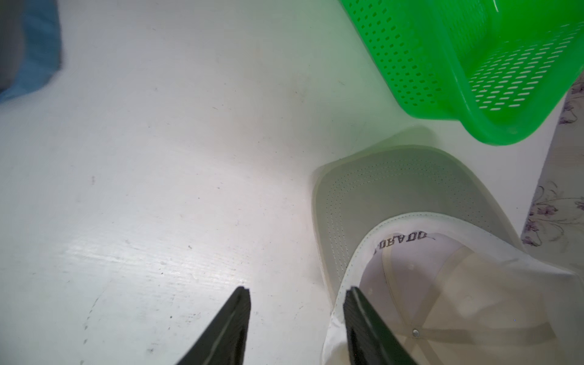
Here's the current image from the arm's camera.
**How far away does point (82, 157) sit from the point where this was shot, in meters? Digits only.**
0.166

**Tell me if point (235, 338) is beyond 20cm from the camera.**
Nope

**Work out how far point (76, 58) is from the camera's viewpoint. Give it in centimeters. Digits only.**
15.9

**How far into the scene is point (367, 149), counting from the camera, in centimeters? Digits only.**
24.2

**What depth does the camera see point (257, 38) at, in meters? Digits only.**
0.195

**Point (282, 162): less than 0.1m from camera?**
Nope

